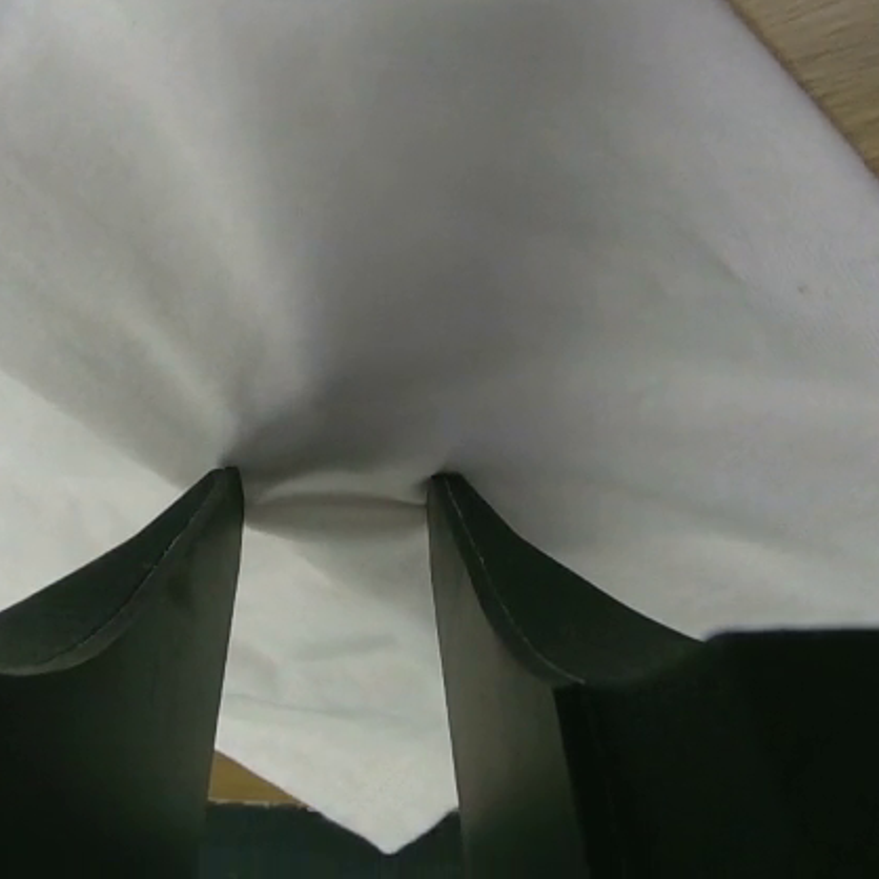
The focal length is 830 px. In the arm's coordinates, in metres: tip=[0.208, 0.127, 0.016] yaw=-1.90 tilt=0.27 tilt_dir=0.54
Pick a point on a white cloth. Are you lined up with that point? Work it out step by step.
White cloth: pixel (348, 184)
Where the gripper would land: (333, 482)
Offset right in the image ~ 0.004 m
Offset up in the image ~ 0.059 m
Image right, in the arm's axes = (cos(yaw), sin(yaw)) = (cos(-1.90), sin(-1.90)) = (-0.323, -0.946)
Image up, in the arm's axes = (-sin(yaw), cos(yaw)) = (0.946, -0.323)
Move = offset right * image right + offset up * image up = 0.004 * (-0.323, -0.946) + 0.059 * (0.946, -0.323) = (0.055, -0.023) m
New position = tip + move = (0.208, 0.127) + (0.055, -0.023) = (0.263, 0.104) m
Length of the move = sqrt(0.055**2 + (-0.023)**2) = 0.060 m
Lined up (within 0.02 m)? 0.060 >= 0.02, so no
